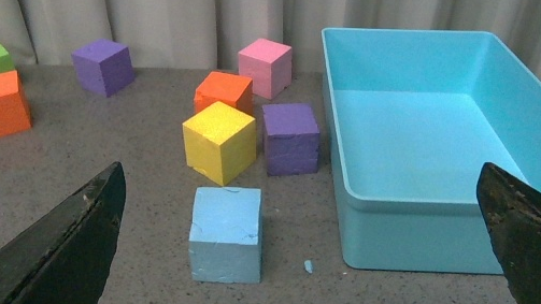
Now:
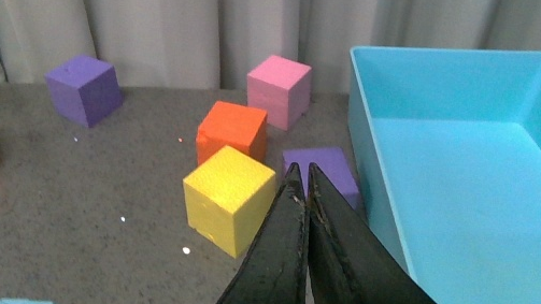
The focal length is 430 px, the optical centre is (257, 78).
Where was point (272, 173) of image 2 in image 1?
[252, 119]
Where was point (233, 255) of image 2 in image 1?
[222, 184]
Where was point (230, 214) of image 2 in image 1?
[218, 145]
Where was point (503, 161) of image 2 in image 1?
[450, 122]
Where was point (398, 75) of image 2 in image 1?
[363, 53]
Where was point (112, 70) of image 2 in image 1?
[126, 50]
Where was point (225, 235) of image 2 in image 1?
[214, 168]
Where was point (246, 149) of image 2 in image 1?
[233, 104]
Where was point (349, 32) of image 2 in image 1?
[325, 20]
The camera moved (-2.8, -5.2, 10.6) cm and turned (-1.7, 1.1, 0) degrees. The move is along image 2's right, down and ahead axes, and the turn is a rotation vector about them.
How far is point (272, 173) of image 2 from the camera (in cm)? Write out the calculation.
Match in image 1: (252, 119)
Lens distortion: small
With the camera's turn undone = (252, 119) rotated by (1.7, -1.1, 0) degrees = (244, 106)
Shift in y = 106 − 173 = -67 px
Pixels from centre = 106 − 78 = 28 px
Depth = (focal length × move down − pixels from centre × move ahead) ÷ shift = (430 × (-5.2) − 28 × 10.6) ÷ (-67) = (-2236 − 296.8) ÷ (-67) = -2532.8 ÷ (-67) = 37.8 cm
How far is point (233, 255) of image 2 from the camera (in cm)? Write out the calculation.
Match in image 1: (222, 184)
Lens distortion: small
With the camera's turn undone = (222, 184) rotated by (1.7, -1.1, 0) degrees = (214, 171)
Shift in y = 171 − 255 = -84 px
Pixels from centre = 171 − 78 = 93 px
Depth = (focal length × move down − pixels from centre × move ahead) ÷ shift = (430 × (-5.2) − 93 × 10.6) ÷ (-84) = (-2236 − 985.8) ÷ (-84) = -3221.8 ÷ (-84) = 38.4 cm
